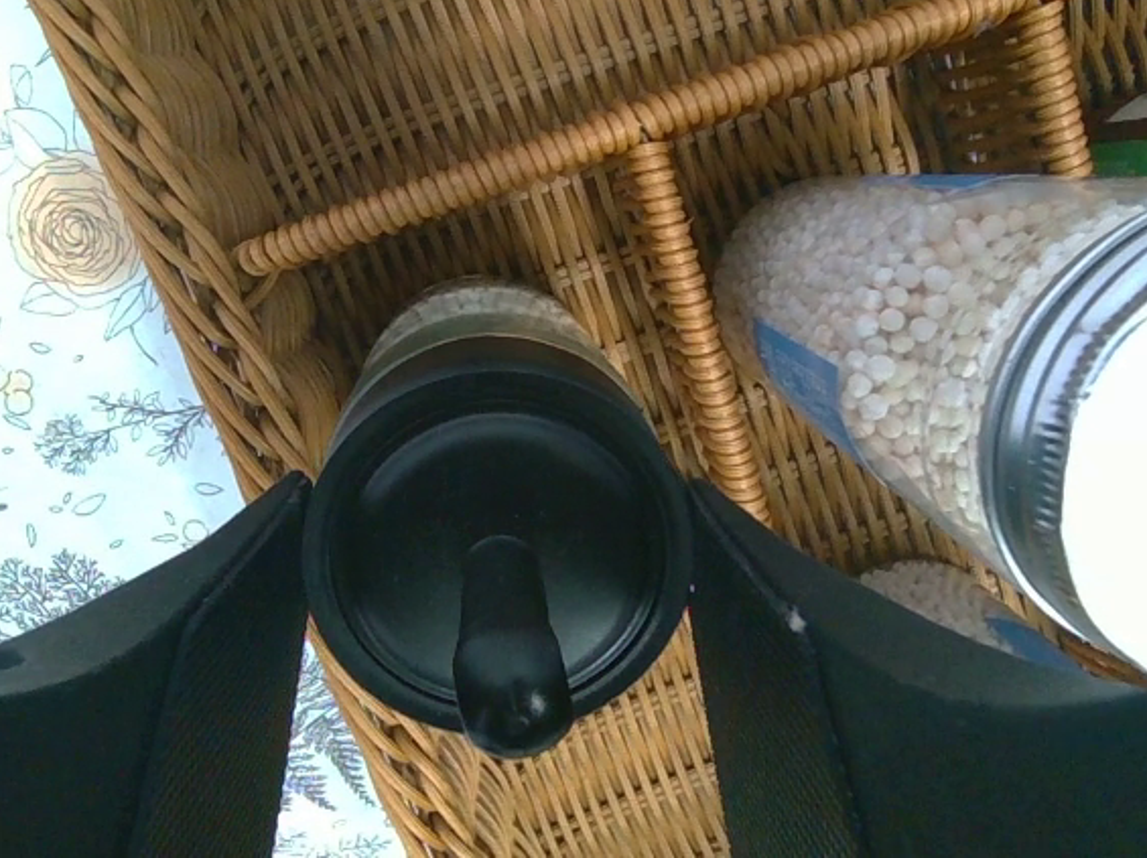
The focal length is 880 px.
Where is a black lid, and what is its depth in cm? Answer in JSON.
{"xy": [498, 477], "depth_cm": 12.9}
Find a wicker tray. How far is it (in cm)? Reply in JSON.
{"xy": [384, 122], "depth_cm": 22.7}
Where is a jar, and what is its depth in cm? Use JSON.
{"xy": [934, 299], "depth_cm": 12.4}
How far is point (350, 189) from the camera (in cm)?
23.2
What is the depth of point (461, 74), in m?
0.227
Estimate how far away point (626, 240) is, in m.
0.237
